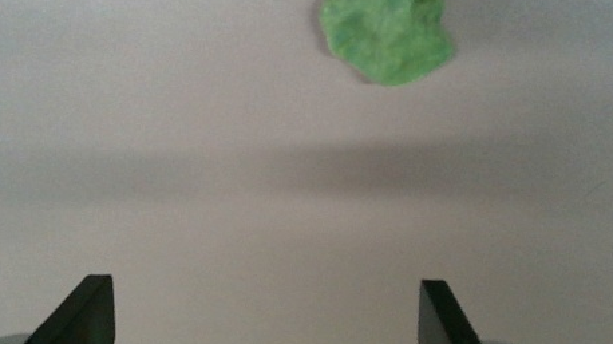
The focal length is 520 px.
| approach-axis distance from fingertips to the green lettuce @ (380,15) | 10 centimeters |
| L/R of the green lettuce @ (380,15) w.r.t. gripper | right |
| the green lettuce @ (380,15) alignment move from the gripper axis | 5 centimeters to the right, 10 centimeters up |
